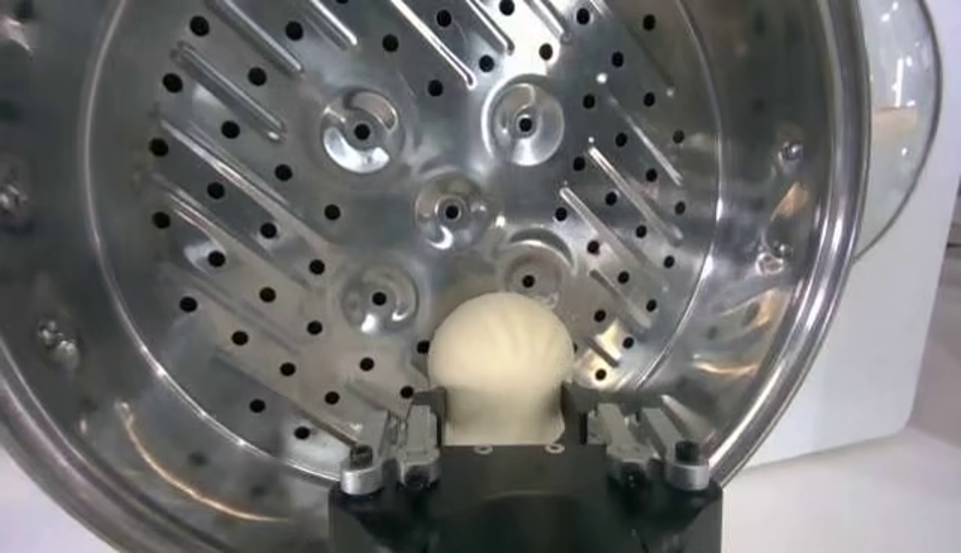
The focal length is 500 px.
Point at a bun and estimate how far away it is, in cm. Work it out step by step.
Position in the image: (499, 352)
Endpoints: (428, 368), (569, 368)
Span in pixels = 569 - 428 = 141 px
Real span: about 6.6 cm
Distance = focal length * real span / span in pixels = 500 * 6.6 / 141 = 23.4 cm
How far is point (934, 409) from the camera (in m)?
0.578
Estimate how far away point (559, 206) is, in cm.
23.2
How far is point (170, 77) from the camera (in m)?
0.183
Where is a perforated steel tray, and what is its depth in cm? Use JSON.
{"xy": [302, 227], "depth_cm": 20.8}
